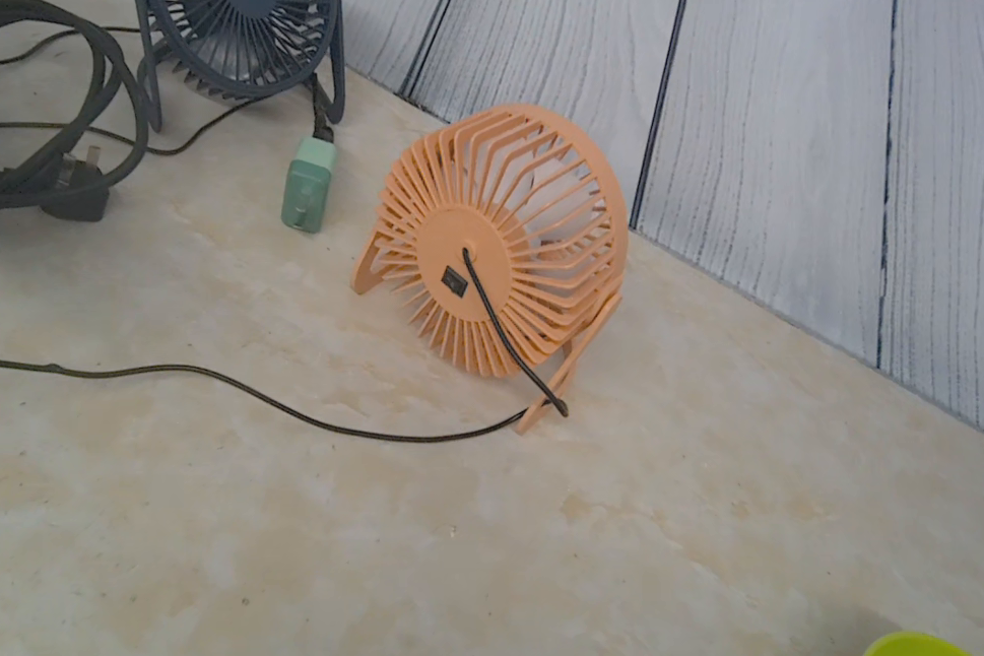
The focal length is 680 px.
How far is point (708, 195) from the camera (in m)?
0.55
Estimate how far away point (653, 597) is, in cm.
35.1
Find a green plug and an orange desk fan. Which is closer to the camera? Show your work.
Green plug: pixel (312, 171), depth: about 42.1 cm
Orange desk fan: pixel (501, 188), depth: about 34.6 cm
Compare the depths: 34.6 < 42.1
Answer: orange desk fan
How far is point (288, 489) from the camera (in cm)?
32.9
